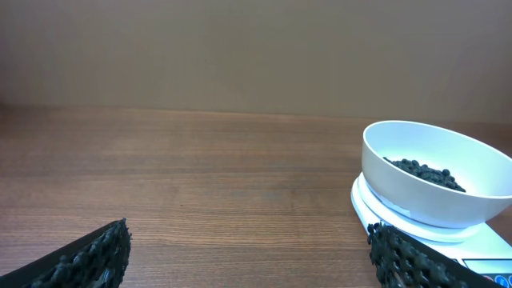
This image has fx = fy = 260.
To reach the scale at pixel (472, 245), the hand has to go right.
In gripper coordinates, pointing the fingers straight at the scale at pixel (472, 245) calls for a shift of 23.7 cm right and 15.1 cm down.
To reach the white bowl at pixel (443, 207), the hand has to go right.
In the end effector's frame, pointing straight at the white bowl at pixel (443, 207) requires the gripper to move down.
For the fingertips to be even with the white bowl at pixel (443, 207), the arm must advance 12.5 cm.
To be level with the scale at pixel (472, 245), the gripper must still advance 13.5 cm.
